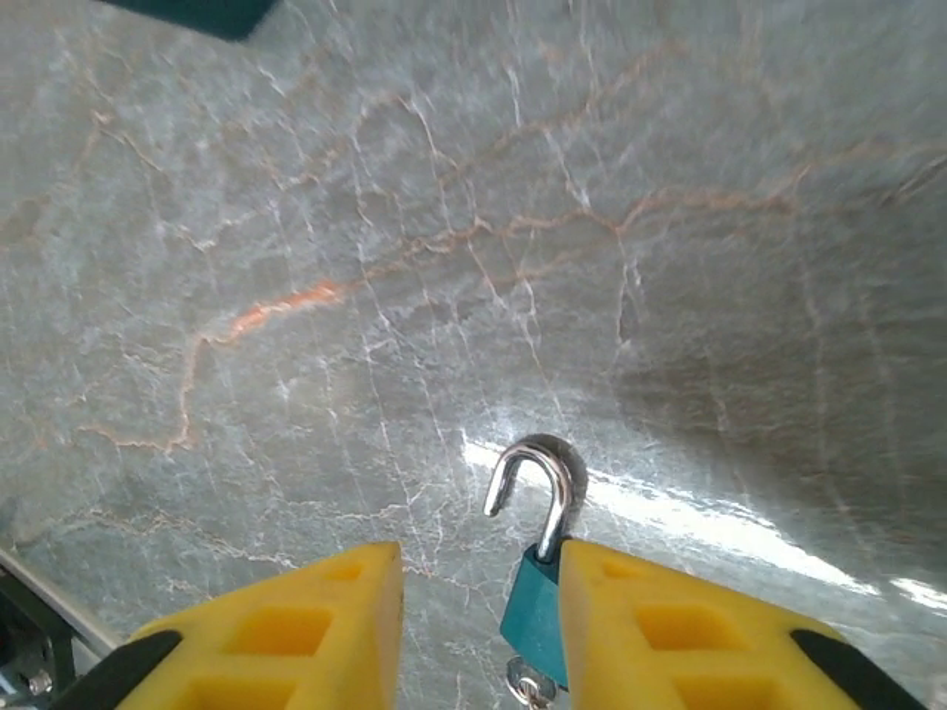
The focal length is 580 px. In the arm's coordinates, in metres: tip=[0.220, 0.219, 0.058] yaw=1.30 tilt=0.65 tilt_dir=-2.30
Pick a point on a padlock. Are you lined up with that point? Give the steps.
Padlock: at (533, 614)
Spot straight below the gripper: (590, 481)
Error right in the image ≈ -0.008 m
Error up in the image ≈ -0.030 m
Image right, in the arm's axes = (cos(yaw), sin(yaw)) = (cos(1.30), sin(1.30)) = (0.267, 0.964)
Image up, in the arm's axes = (-sin(yaw), cos(yaw)) = (-0.964, 0.267)
Move = error right × image right + error up × image up = -0.008 × (0.267, 0.964) + (-0.030) × (-0.964, 0.267) = (0.027, -0.016) m
Goal = tip + move = (0.220, 0.219) + (0.027, -0.016) = (0.247, 0.203) m
Distance to move = √(0.027² + (-0.016)²) = 0.031 m
Lined up (within 0.02 m)? 0.031 ≥ 0.02, so no
